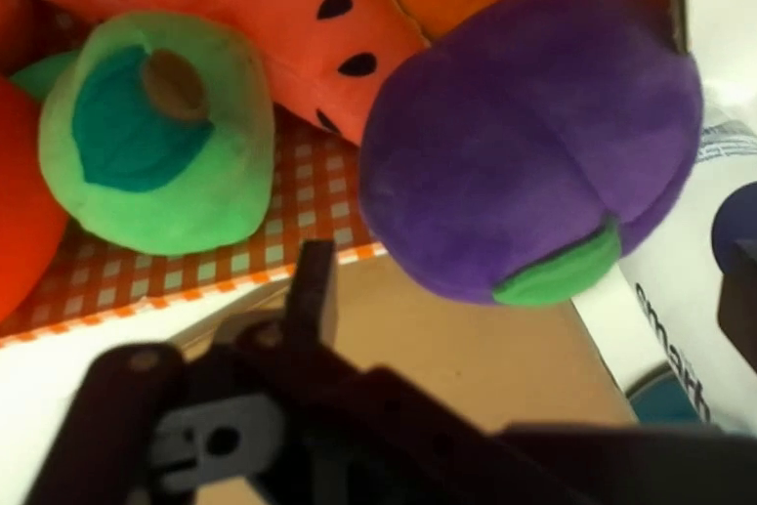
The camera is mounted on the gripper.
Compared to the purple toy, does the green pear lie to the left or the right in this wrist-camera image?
Left.
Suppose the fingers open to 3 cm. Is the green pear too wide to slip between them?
Yes.
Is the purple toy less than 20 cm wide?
Yes.
